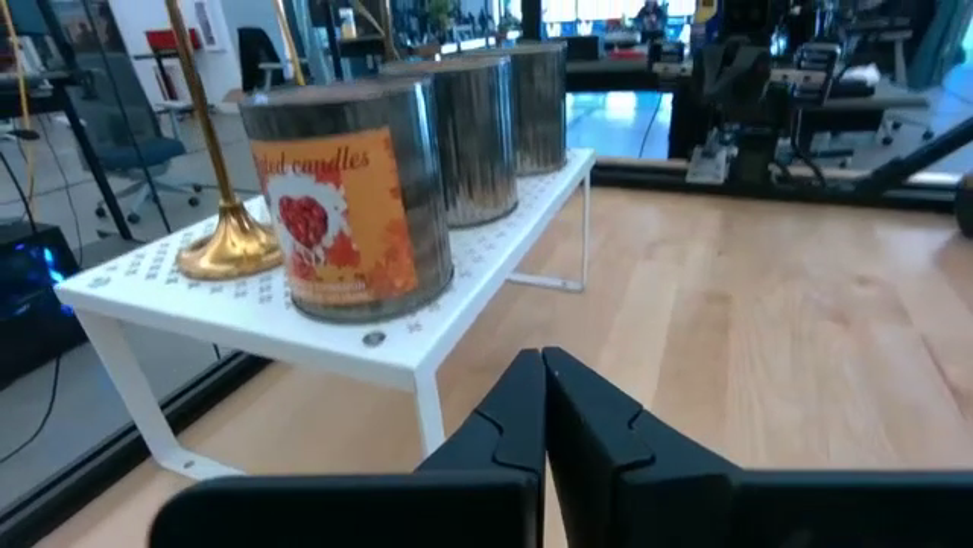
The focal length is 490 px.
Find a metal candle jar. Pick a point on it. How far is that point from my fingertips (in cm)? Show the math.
Where the fingertips would meet: at (536, 365), depth ≈ 11.0 cm
Metal candle jar: at (342, 142), depth ≈ 17.0 cm
Ahead = object depth − fingertip depth = 17.0 − 11.0 = 6.0 cm
Right of the fingertips ≈ -6.1 cm
Down from the fingertips ≈ -6.6 cm
Distance = √(ahead² + right² + down²) = √(6.0² + (-6.1)² + (-6.6)²) = 10.8 cm
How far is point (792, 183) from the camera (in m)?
0.675
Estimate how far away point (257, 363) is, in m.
0.411
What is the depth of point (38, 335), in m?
1.852
